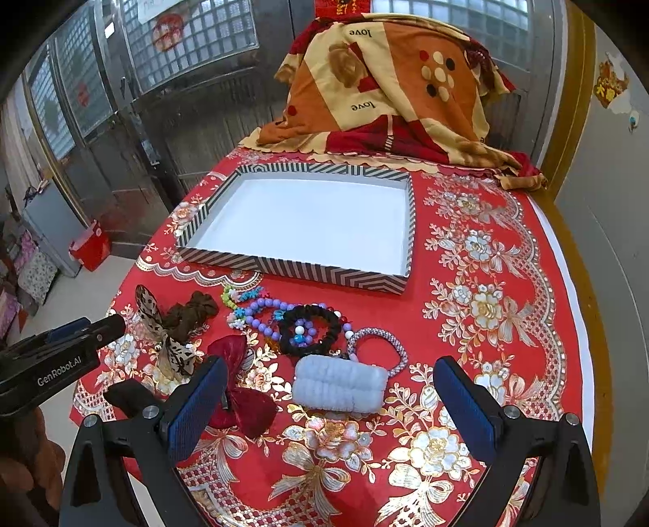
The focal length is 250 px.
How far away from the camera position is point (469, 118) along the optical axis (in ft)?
1.51

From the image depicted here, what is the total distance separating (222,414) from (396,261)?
27.1 cm

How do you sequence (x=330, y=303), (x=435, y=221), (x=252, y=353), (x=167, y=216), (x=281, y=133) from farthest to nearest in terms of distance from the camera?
(x=167, y=216) > (x=281, y=133) > (x=435, y=221) > (x=330, y=303) > (x=252, y=353)

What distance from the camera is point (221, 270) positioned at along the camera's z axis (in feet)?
1.09

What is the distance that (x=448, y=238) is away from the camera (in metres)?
0.34

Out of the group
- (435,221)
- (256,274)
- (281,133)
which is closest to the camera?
(256,274)

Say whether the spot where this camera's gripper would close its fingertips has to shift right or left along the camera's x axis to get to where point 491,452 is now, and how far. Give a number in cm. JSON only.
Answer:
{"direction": "right", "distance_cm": 5.1}

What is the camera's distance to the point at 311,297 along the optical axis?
0.974 feet

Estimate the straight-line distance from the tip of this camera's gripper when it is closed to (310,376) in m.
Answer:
0.09

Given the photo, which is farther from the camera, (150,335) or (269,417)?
(150,335)

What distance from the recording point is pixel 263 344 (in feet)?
0.88

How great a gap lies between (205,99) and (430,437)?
3.766ft

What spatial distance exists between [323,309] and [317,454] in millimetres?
149

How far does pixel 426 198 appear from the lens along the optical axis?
1.293 feet

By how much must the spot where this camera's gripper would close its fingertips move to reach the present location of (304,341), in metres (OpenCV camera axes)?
(-0.025, 0.018, 0.120)

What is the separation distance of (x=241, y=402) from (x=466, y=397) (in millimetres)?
208

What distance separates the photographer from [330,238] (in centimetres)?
34.6

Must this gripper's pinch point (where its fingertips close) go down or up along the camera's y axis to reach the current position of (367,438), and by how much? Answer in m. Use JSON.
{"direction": "down", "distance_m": 0.106}

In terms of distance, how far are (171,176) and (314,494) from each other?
55.56 inches

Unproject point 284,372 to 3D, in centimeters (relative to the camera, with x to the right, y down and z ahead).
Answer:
(-4.4, 8.9, 24.7)

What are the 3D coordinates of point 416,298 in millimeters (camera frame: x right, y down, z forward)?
(106, 13, 286)

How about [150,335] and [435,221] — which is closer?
[150,335]

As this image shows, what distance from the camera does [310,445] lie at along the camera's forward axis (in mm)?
203

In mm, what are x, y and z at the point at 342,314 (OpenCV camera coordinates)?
(17, 31, 281)

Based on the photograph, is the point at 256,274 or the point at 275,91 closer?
the point at 256,274

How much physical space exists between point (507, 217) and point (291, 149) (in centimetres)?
48.6

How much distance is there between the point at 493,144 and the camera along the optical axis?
1.939ft
